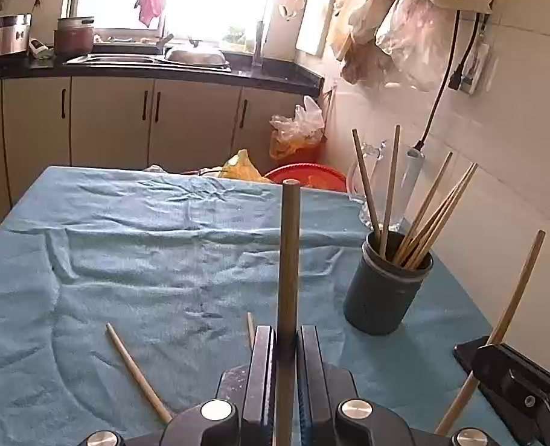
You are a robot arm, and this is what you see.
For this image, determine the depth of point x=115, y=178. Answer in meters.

0.621

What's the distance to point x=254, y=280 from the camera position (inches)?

18.1

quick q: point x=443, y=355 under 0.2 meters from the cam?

No

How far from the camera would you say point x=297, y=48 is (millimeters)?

1761

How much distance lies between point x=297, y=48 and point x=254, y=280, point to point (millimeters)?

1630

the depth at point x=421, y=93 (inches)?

33.8

